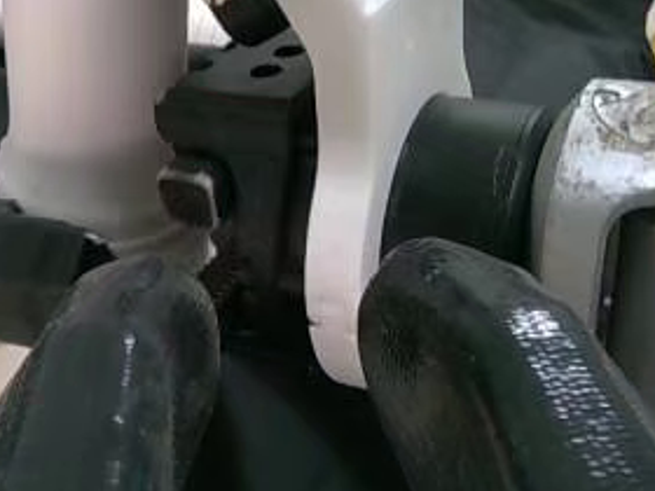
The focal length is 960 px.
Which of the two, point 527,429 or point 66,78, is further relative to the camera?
point 66,78

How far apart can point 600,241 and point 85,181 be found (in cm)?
10.6

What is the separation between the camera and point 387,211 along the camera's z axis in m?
0.17

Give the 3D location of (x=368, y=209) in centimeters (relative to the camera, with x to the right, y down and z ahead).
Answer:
(0.6, -0.6, 16.2)

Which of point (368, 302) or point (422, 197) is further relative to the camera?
point (422, 197)

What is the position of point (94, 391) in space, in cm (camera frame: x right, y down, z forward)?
(-1.6, 1.0, 6.6)

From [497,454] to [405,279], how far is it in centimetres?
2.4

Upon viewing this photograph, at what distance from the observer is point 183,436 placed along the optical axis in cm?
8.1

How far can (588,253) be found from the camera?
15.3 centimetres

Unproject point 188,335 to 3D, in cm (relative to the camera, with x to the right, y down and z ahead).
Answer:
(-1.3, 0.8, 8.5)

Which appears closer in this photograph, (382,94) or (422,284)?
(422,284)

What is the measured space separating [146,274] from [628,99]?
105 millimetres

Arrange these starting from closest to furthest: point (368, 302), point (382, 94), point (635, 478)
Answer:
point (635, 478), point (368, 302), point (382, 94)

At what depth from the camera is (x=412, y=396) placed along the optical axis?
0.285 ft

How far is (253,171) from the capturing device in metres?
0.17

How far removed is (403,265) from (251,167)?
85 millimetres

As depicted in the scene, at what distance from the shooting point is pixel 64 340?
0.07 metres

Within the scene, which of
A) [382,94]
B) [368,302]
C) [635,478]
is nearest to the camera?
[635,478]

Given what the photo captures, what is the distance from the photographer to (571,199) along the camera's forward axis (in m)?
0.15

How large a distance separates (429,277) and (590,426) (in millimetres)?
22

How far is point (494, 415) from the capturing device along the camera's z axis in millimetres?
70

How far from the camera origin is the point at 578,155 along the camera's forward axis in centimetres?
15.6
